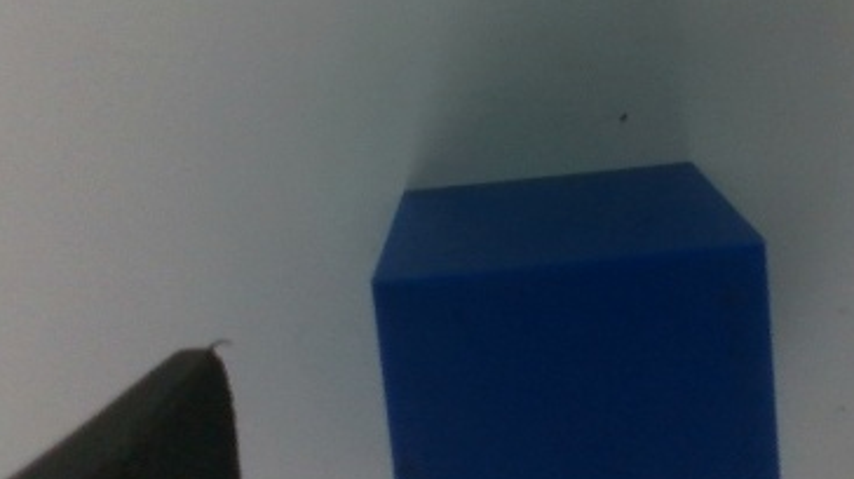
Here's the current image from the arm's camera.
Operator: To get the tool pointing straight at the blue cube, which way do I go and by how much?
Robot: Translate 0.2 centimetres right and 0.8 centimetres up.
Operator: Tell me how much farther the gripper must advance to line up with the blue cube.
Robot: 1.6 centimetres ahead.
